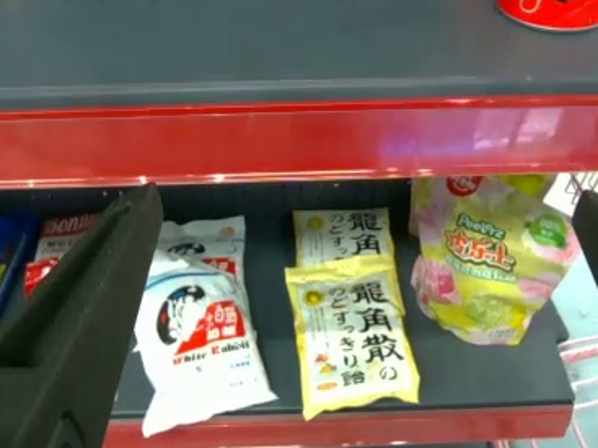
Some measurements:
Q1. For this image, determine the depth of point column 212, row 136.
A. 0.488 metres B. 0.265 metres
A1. B

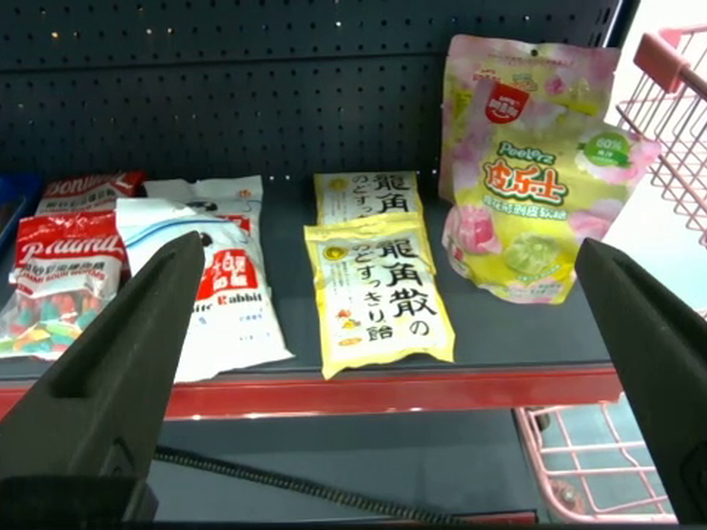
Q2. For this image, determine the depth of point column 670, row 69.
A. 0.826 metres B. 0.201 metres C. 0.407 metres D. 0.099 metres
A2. C

